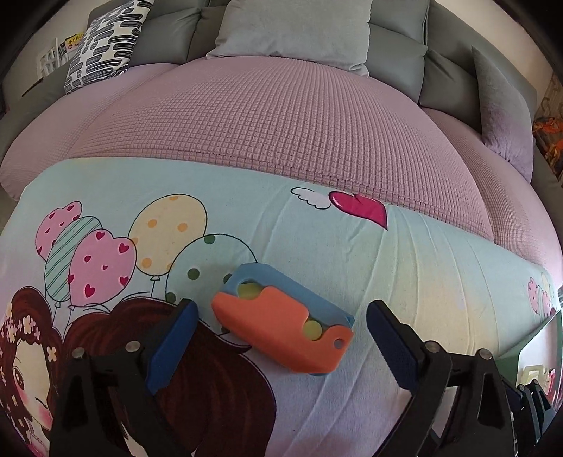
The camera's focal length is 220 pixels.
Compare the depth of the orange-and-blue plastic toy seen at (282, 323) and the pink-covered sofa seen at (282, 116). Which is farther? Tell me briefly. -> The farther one is the pink-covered sofa.
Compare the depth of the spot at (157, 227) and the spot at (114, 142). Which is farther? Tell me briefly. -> The farther one is the spot at (114, 142).
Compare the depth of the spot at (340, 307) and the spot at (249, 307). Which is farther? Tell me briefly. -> The farther one is the spot at (340, 307).
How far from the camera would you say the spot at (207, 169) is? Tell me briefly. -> 17.1 cm or so.
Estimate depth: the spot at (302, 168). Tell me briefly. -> Estimated at 19.7 cm.
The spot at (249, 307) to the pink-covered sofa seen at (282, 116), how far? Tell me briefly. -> Somewhere around 22.0 cm.
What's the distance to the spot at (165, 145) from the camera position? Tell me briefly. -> 19.3 cm or so.
